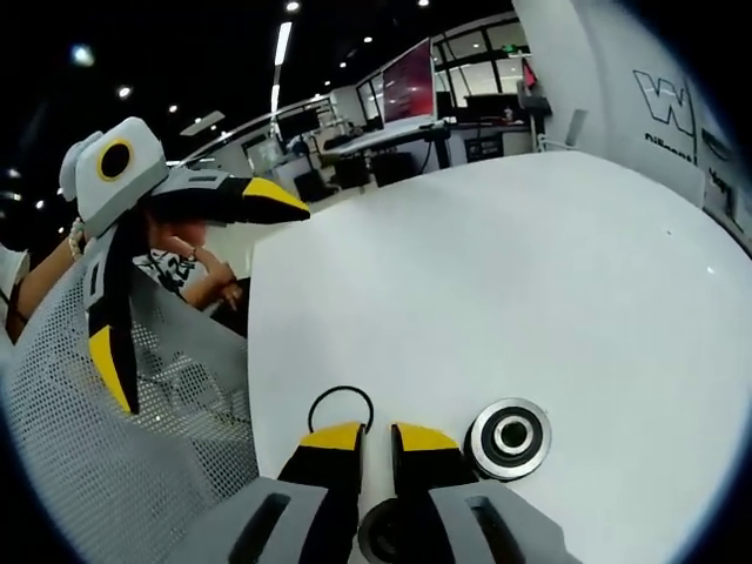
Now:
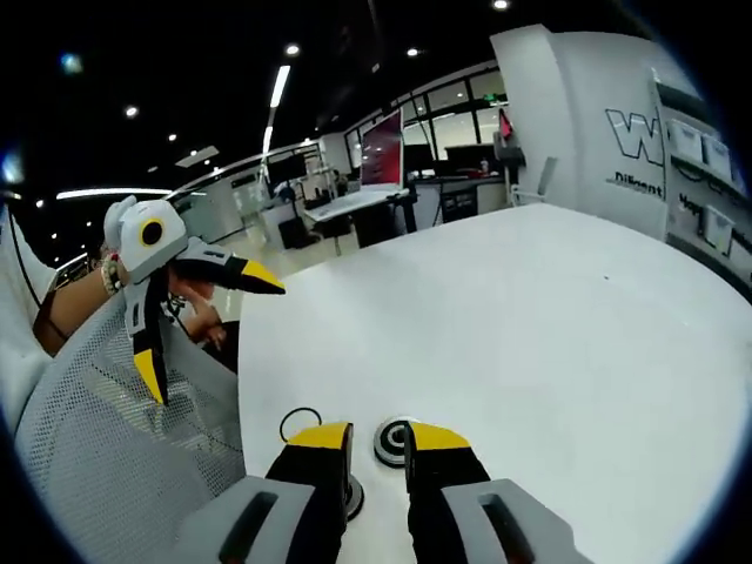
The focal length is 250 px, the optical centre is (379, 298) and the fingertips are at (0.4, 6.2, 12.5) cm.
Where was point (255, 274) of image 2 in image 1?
[262, 192]
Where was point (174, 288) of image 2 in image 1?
[157, 241]
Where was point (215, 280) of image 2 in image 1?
[207, 215]
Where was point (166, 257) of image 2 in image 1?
[137, 194]
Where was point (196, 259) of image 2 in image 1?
[179, 189]
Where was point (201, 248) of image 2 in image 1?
[186, 175]
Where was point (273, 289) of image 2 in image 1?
[290, 213]
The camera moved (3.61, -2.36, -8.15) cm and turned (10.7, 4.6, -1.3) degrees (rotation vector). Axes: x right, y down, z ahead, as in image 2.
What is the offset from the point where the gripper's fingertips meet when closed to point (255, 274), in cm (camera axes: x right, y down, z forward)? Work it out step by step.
Same point in image 1: (262, 192)
Lens distortion: too large to triangulate
Estimated depth ≈ 21.5 cm
Right of the camera ≈ -11.8 cm
Down from the camera ≈ -2.2 cm
Offset = (right, down, depth) - fingertips = (-11.8, -2.2, 21.5) - (0.4, 6.2, 12.5) = (-12.2, -8.4, 9.0) cm
Is that point where the fingertips would close? no
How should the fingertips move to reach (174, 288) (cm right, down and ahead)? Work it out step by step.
Same point in image 1: (157, 241)
Lens distortion: too large to triangulate
Estimated depth ≈ 21.2 cm
Right of the camera ≈ -23.2 cm
Down from the camera ≈ -1.1 cm
Offset = (right, down, depth) - fingertips = (-23.2, -1.1, 21.2) - (0.4, 6.2, 12.5) = (-23.6, -7.3, 8.7) cm
Is that point where the fingertips would close? no
